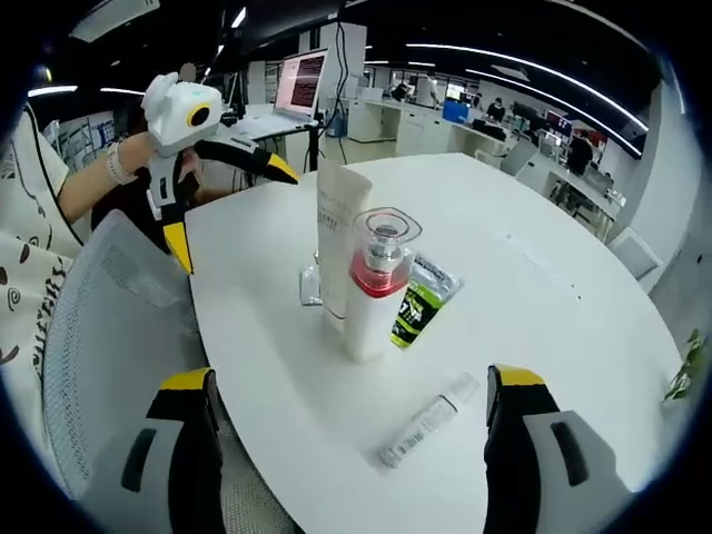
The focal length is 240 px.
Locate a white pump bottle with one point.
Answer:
(373, 290)

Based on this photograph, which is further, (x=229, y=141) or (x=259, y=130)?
(x=259, y=130)

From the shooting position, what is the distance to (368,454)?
0.170 meters

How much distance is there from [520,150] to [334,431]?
224.5cm

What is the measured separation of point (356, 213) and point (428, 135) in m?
2.723

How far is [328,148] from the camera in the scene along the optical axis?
3.008m

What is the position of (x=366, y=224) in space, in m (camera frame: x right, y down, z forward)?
(0.009, -0.028, 0.149)

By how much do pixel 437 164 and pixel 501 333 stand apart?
27.34 inches

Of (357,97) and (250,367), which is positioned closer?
(250,367)

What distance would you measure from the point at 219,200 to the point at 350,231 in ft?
1.564

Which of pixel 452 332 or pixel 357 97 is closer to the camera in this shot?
pixel 452 332

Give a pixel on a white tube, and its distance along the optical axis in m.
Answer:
(337,250), 0.192 m

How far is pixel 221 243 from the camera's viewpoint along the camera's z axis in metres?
0.380

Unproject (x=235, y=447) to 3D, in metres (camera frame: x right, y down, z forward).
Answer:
(-0.117, 0.180, 0.161)

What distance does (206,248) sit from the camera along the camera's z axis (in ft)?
1.207

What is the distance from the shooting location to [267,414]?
0.192m

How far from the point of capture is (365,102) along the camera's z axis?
281.3 cm

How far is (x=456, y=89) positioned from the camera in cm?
379.0

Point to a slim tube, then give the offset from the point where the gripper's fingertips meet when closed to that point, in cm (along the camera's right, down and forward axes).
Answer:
(428,421), offset (5.7, 8.2, 4.3)

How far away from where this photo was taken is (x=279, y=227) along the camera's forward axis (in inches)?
16.44
